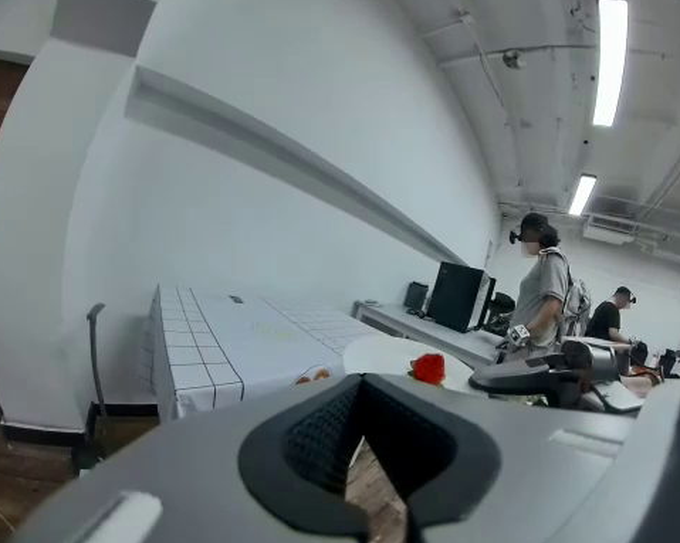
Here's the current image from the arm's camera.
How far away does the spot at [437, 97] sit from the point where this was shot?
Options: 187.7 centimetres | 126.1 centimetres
126.1 centimetres
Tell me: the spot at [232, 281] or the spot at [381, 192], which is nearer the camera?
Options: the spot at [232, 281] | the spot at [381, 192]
the spot at [232, 281]
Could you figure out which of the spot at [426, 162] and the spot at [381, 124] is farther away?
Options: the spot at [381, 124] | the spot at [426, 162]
the spot at [426, 162]
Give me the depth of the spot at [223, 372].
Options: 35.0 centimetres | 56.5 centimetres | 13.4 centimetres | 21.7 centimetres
35.0 centimetres
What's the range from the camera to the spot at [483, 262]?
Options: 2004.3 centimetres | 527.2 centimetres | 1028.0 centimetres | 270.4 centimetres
270.4 centimetres
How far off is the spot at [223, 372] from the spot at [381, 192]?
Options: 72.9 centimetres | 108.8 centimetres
108.8 centimetres
